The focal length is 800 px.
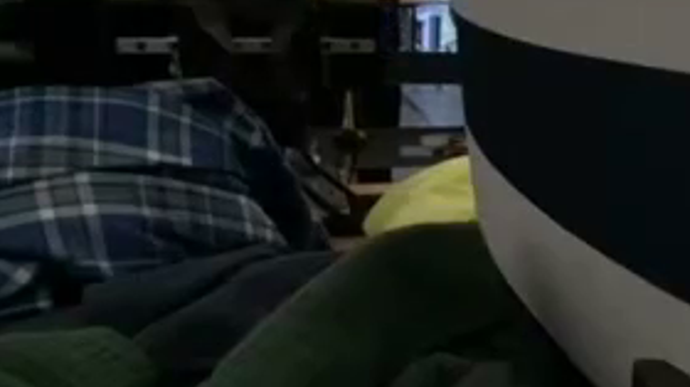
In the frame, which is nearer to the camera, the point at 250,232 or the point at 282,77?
the point at 250,232

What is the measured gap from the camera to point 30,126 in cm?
44.3

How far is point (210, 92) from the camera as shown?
50.3 cm

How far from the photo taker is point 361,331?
240mm

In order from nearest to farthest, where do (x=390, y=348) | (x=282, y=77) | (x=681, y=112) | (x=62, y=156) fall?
(x=681, y=112) < (x=390, y=348) < (x=62, y=156) < (x=282, y=77)

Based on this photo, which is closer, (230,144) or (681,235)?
(681,235)

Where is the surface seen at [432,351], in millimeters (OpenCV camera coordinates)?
(29, 52, 259)

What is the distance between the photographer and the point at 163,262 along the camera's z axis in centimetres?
41.4

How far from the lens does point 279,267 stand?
377 millimetres

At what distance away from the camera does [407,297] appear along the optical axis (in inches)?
10.67

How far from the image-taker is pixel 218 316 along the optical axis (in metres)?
0.349

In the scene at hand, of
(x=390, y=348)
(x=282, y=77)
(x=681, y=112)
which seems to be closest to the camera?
(x=681, y=112)

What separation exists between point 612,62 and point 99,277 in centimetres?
27.8

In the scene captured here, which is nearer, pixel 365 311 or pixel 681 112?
pixel 681 112

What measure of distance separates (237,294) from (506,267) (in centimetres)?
11.8

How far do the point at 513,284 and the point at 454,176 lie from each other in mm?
302

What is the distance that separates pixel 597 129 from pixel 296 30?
1.181 feet

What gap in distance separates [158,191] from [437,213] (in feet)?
0.722

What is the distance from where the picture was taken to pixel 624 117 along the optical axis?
0.214 metres

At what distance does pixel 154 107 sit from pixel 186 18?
12.6 cm

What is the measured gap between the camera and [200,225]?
429 mm

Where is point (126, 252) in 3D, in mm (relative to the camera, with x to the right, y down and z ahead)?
(-103, 29, 409)

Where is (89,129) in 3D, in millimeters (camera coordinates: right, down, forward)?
(-128, -32, 444)
